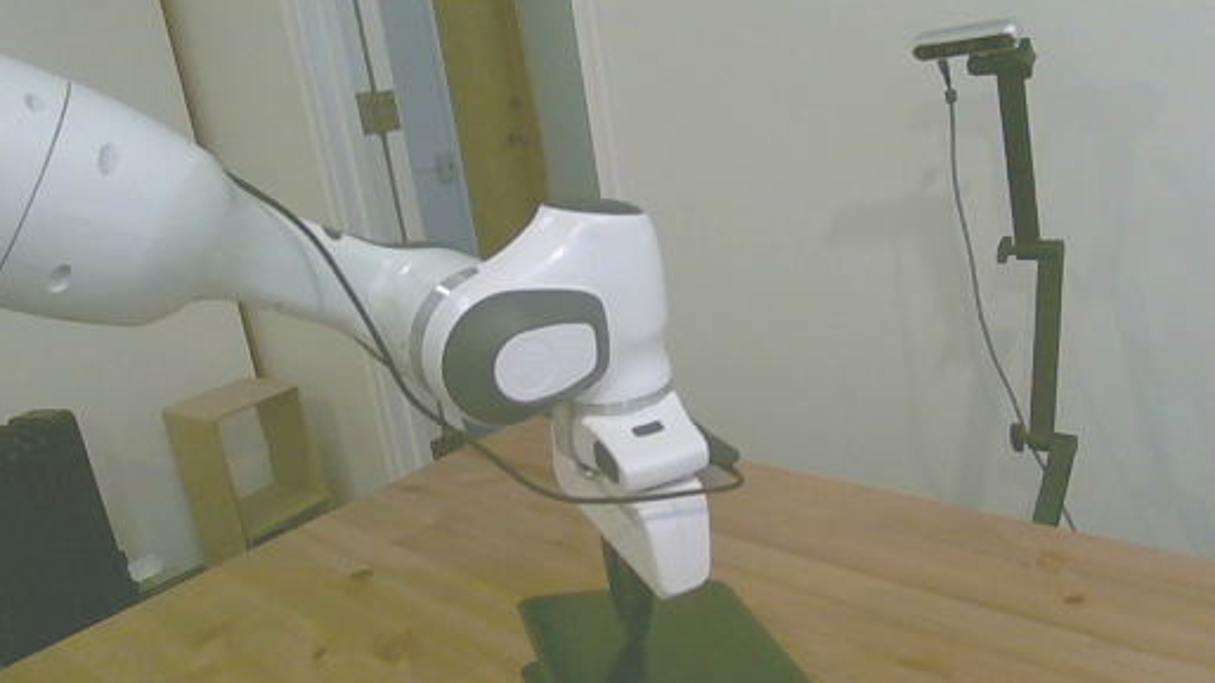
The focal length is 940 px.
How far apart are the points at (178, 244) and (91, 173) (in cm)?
4.7
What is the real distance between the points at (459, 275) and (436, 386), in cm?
7.6
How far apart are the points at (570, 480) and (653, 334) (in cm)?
17.7
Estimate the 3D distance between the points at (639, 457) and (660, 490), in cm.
2.8
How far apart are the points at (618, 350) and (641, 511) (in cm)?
10.6
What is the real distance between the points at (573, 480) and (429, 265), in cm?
21.5
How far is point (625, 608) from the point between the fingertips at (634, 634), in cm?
3.9
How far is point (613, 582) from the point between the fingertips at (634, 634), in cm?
5.0
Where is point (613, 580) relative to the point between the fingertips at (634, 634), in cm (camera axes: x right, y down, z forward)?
-1.6, -4.7, -1.5
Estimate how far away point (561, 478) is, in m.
0.76
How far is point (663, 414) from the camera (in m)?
0.65
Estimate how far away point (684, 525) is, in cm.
61.4
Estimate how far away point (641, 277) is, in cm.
61.6
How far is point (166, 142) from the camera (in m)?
0.43
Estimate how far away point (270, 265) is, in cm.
56.8
